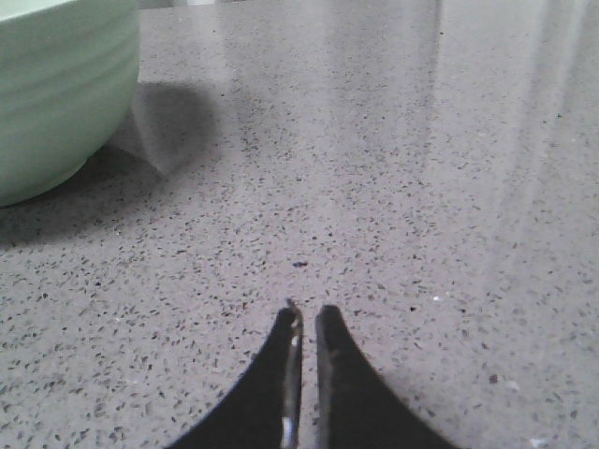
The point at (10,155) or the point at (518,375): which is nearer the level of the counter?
the point at (518,375)
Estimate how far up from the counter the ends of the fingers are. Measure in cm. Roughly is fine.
approx. 4 centimetres
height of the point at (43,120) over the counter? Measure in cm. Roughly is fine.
approx. 5 centimetres
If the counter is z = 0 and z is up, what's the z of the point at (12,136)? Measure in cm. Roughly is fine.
approx. 5 centimetres
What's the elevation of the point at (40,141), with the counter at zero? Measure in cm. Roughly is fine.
approx. 4 centimetres
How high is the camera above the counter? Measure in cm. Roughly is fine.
approx. 13 centimetres
